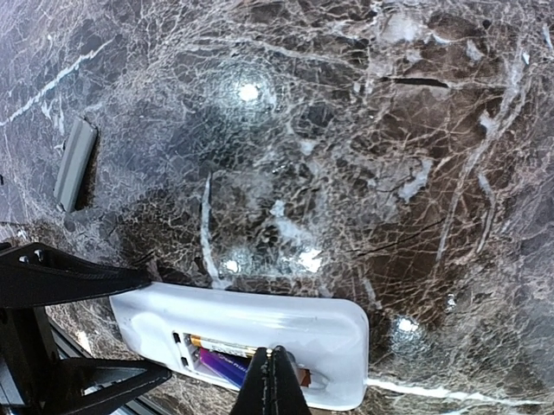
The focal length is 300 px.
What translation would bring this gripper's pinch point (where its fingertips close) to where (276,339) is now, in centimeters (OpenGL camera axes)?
(0.2, 0.6, -0.4)

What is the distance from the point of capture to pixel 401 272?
0.093m

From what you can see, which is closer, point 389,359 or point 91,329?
point 389,359

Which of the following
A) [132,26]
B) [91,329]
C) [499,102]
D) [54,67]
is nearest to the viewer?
[499,102]

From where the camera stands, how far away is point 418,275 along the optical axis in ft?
0.298

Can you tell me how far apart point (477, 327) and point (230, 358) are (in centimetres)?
9.7

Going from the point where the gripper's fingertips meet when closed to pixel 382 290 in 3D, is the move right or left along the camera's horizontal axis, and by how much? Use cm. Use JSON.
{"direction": "right", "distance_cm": 4.0}

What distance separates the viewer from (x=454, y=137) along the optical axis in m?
0.078

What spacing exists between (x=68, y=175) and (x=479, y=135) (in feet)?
0.648

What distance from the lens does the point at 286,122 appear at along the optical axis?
0.323ft

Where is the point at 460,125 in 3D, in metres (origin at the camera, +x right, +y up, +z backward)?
(0.059, 0.026, -0.076)

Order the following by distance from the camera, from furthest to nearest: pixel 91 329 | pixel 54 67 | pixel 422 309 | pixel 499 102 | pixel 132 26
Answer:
pixel 91 329
pixel 54 67
pixel 132 26
pixel 422 309
pixel 499 102

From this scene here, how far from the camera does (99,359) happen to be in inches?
5.76

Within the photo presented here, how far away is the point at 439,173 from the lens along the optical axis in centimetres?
8.2

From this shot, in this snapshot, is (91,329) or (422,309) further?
(91,329)

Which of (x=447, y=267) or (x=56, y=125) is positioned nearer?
(x=447, y=267)

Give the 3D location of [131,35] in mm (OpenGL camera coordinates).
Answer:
(-68, 86, -118)

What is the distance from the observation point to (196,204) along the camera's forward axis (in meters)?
0.121

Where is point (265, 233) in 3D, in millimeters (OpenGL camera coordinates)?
(-1, -10, -111)

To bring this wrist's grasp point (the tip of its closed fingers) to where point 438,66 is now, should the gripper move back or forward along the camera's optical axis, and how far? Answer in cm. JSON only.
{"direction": "back", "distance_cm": 1.9}

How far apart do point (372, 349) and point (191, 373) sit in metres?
0.082

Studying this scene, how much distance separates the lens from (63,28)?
14.1cm

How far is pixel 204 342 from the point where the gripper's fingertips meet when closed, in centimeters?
3.3

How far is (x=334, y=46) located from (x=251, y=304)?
9.4cm

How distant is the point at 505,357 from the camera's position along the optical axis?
0.081m

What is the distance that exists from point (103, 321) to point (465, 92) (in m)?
0.239

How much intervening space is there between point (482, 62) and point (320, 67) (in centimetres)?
5.4
